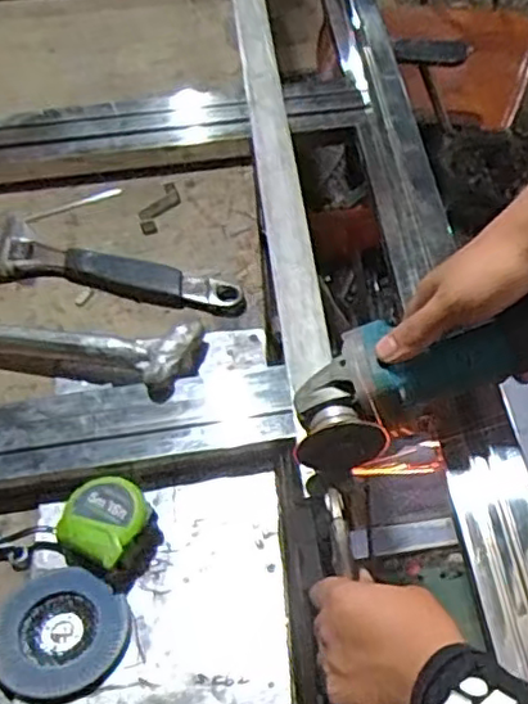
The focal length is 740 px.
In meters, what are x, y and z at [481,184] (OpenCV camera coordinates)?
(0.563, -0.430, 1.913)

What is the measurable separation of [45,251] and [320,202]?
3.984 feet

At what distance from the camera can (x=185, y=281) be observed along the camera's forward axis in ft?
2.391

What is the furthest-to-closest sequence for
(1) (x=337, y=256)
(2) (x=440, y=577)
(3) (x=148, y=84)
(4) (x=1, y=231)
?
1. (1) (x=337, y=256)
2. (2) (x=440, y=577)
3. (3) (x=148, y=84)
4. (4) (x=1, y=231)

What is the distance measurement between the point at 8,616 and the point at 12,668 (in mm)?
40

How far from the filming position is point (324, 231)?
169.9 cm

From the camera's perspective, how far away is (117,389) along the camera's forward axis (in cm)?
64.1

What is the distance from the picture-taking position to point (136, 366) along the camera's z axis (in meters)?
0.666

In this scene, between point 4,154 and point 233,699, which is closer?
point 233,699

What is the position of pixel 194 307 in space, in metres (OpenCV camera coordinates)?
(-0.064, -0.040, 0.723)

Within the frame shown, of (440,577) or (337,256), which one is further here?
(337,256)

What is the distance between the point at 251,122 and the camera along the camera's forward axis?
83.2 centimetres

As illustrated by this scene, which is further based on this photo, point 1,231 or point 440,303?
point 1,231

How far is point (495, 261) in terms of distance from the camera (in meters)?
0.482

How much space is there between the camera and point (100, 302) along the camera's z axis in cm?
73.5

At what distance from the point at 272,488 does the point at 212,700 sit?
171 mm

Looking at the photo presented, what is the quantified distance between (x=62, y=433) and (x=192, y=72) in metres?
0.519

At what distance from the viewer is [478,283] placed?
481 mm

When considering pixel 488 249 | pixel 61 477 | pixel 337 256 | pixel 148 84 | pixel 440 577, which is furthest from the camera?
pixel 337 256

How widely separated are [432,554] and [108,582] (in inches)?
36.52

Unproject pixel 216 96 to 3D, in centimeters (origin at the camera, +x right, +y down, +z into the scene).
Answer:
(-4.9, -28.1, 87.8)

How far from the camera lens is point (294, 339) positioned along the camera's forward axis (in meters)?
0.652

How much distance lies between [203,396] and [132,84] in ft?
1.546
